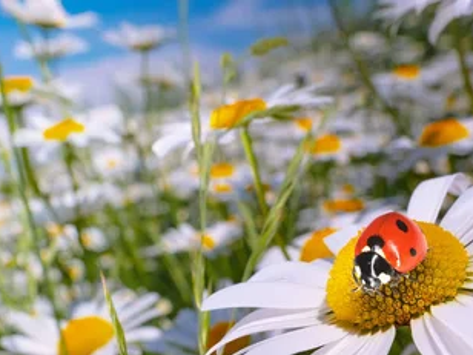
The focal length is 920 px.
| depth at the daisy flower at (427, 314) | 9 cm |
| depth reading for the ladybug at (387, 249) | 9 cm |
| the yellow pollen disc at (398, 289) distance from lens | 9 cm |
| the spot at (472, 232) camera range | 10 cm |
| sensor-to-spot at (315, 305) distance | 10 cm |
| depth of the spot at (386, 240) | 9 cm |
